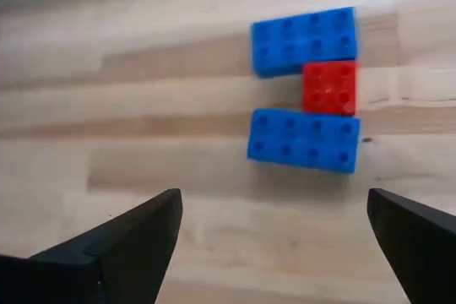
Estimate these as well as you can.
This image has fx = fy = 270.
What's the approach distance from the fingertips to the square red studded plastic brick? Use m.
Still 0.079 metres.
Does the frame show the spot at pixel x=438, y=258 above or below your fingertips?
In the frame, the spot at pixel x=438, y=258 is below the fingertips.
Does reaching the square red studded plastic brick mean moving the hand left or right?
Right!
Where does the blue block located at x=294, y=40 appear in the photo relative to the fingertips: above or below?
In the photo, the blue block located at x=294, y=40 is above the fingertips.
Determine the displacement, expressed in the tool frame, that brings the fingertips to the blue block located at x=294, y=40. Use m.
You'd move 0.016 metres right, 0.061 metres up and 0.096 metres forward.
